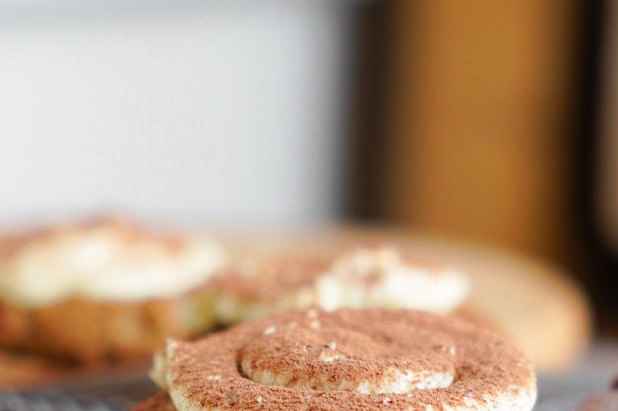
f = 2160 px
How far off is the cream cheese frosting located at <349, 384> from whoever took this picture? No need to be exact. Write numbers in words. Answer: forty-two centimetres
